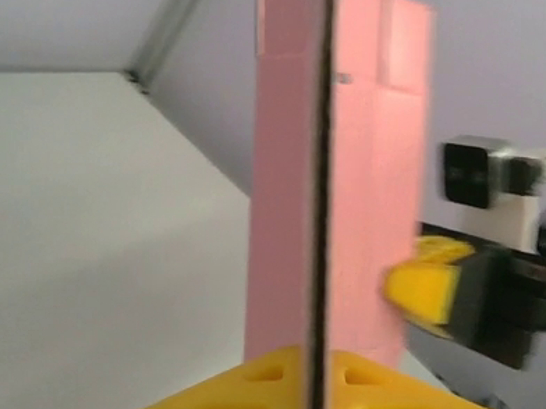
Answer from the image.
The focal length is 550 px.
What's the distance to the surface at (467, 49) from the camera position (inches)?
26.2 in
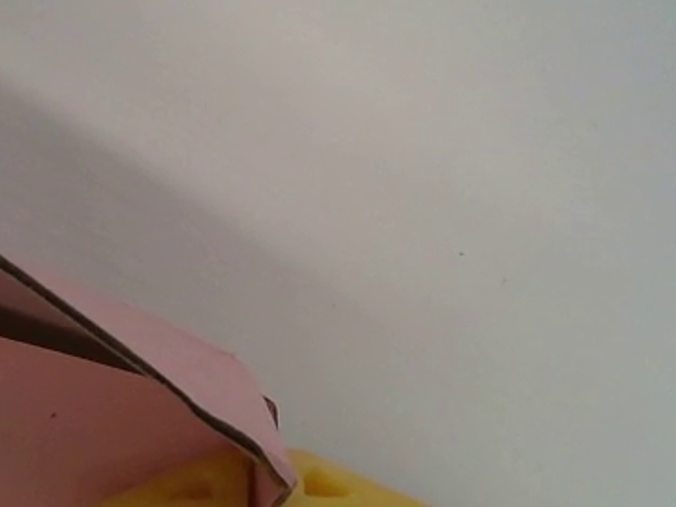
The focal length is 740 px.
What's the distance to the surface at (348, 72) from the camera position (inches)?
10.9 in
